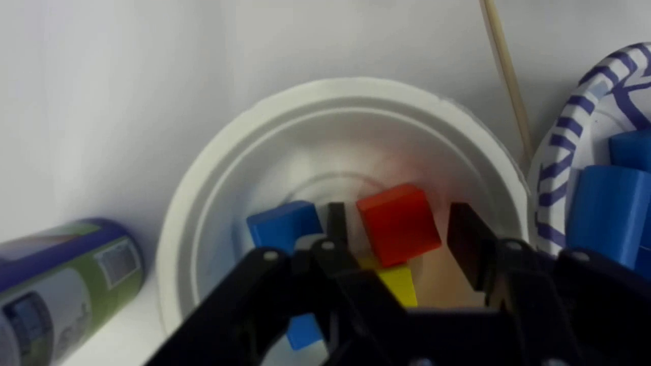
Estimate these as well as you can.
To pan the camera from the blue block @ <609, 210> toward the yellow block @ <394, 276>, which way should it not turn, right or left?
Right

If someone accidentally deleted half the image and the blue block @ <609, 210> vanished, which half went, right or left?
Right

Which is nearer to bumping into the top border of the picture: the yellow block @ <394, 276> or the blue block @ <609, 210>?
The blue block

